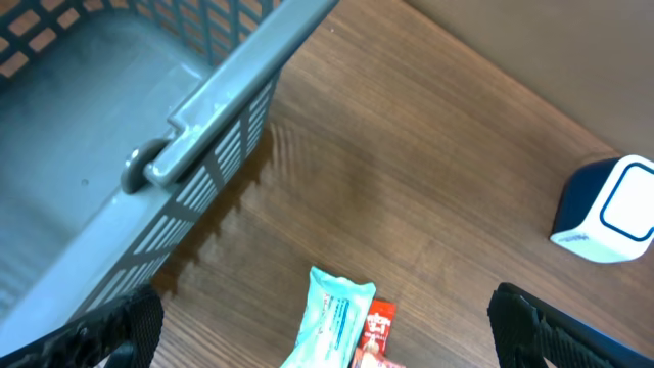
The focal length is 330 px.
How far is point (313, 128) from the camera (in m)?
0.421
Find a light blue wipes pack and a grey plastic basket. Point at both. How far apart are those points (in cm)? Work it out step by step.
Light blue wipes pack: at (339, 300), depth ≈ 37.0 cm
Grey plastic basket: at (112, 88), depth ≈ 36.3 cm
Difference in the image plane ≈ 34.3 cm
Depth difference = 37.0 − 36.3 = 0.7 cm
Total distance = √(difference in the image plane² + depth difference²) = √(34.3² + 0.7²) = 34.3 cm
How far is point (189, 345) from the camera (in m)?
0.348
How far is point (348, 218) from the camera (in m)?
0.405
